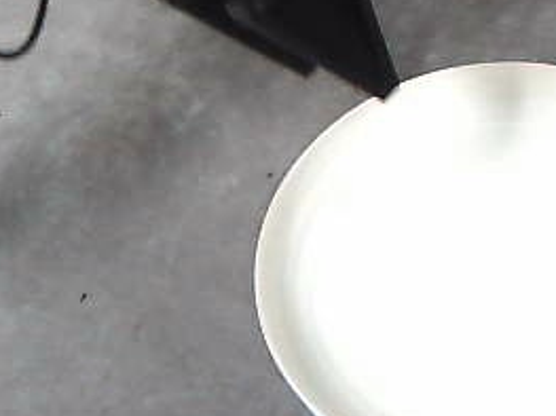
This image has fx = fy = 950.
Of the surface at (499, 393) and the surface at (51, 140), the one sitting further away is the surface at (51, 140).
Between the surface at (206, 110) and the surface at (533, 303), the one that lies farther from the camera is the surface at (206, 110).
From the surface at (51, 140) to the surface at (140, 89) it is 6.4 cm.
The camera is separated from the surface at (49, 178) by 57.3 cm.
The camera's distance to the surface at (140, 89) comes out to 59.3 cm.
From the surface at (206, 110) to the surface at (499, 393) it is 25.1 cm.
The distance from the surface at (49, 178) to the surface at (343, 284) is 21.4 cm.
